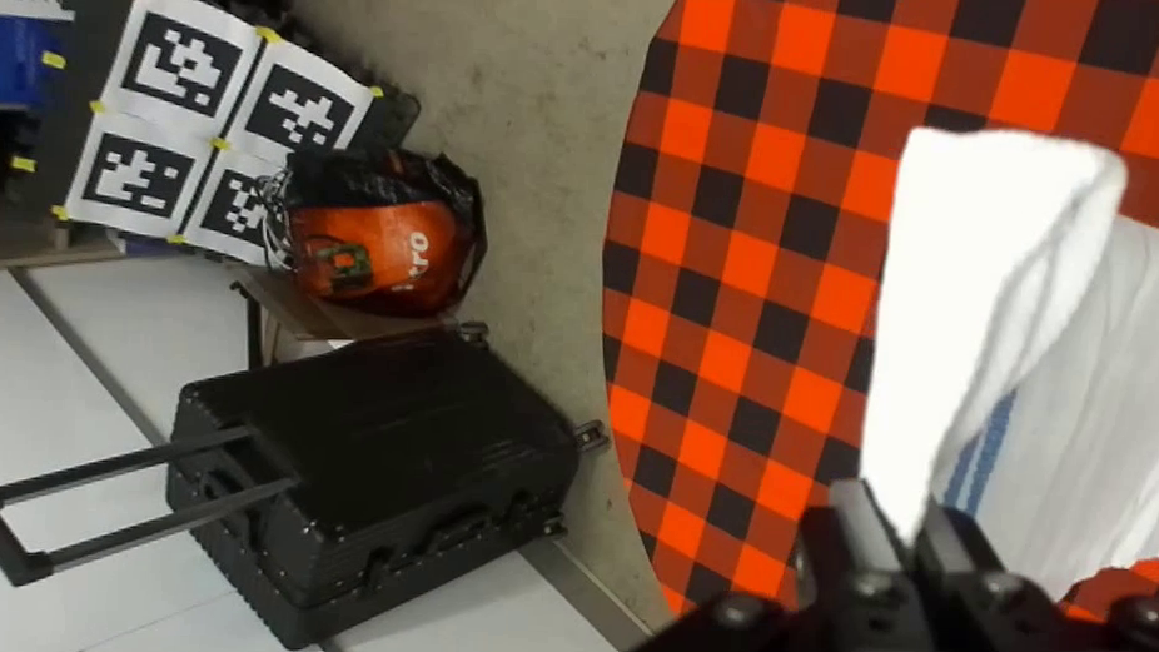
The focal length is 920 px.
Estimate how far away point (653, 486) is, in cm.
81.7
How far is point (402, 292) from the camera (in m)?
1.840
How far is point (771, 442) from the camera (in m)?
0.732
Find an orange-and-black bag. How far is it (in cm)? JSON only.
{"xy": [372, 252], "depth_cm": 174.9}
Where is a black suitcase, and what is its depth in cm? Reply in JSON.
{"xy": [369, 459], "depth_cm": 152.1}
